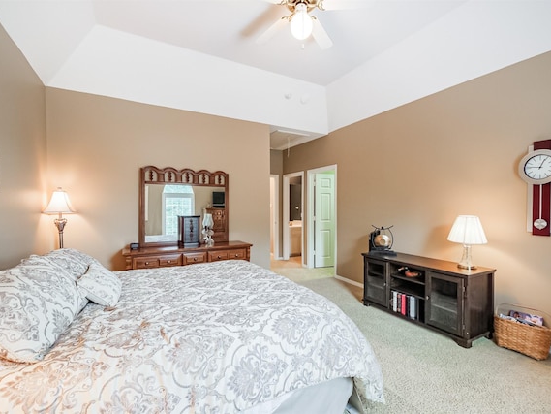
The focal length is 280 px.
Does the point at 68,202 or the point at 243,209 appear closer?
the point at 68,202

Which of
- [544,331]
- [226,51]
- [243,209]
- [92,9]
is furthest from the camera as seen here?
[243,209]

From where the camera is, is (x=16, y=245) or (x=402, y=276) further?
(x=402, y=276)

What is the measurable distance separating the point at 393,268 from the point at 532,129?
6.30 feet

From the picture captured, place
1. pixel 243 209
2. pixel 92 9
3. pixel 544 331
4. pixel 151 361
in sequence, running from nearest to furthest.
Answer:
1. pixel 151 361
2. pixel 544 331
3. pixel 92 9
4. pixel 243 209

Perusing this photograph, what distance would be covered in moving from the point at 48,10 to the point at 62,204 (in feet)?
5.71

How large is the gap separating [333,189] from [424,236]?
262 centimetres

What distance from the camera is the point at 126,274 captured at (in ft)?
7.89

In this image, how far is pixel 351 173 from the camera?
4569 millimetres

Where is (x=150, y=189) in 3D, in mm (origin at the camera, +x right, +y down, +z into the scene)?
(-1610, -226, 3701)

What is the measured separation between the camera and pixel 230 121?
417 cm

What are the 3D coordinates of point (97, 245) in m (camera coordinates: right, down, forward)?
(-2.12, 0.46, 3.44)

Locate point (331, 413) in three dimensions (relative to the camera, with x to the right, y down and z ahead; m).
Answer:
(0.31, 1.13, 1.51)

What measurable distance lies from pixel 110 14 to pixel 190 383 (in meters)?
3.43

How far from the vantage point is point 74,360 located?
3.83 ft

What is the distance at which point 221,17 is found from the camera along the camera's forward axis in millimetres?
2890

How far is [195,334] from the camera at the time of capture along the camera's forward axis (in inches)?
51.4

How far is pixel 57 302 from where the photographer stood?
4.65ft

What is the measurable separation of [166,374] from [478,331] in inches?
111

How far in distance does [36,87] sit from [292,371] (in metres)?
3.55

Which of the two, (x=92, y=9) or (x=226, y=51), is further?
(x=226, y=51)

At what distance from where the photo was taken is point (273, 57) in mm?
3595

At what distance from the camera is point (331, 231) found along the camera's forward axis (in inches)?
232
